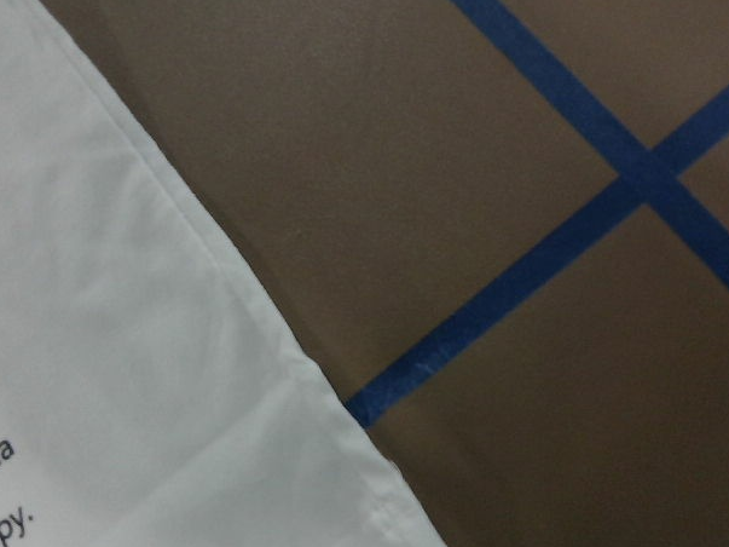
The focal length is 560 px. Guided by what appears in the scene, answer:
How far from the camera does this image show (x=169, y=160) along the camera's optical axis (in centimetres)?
19.1

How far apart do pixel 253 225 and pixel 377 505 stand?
0.309 ft

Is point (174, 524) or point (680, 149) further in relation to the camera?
point (174, 524)

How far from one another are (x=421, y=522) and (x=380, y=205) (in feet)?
0.307

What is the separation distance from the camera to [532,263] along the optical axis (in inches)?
6.33

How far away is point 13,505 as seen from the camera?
18.9cm

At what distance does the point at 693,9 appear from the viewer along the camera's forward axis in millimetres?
157

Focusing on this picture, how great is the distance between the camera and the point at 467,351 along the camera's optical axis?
162mm

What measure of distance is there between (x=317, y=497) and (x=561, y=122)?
0.431ft

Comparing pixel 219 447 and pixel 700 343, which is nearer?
pixel 700 343

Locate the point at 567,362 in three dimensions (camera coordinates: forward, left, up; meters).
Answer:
(0.156, -0.057, -0.025)

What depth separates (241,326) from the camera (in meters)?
0.177

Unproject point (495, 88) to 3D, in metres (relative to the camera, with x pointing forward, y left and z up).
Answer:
(0.168, -0.039, 0.055)

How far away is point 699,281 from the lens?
150 mm

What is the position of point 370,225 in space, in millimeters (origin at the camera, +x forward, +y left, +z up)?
(173, -2, 15)

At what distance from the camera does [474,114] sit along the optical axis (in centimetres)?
16.9

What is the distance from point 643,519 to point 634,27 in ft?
0.448

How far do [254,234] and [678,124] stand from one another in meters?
0.129

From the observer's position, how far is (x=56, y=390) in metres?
0.190

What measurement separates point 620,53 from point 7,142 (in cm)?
21.1
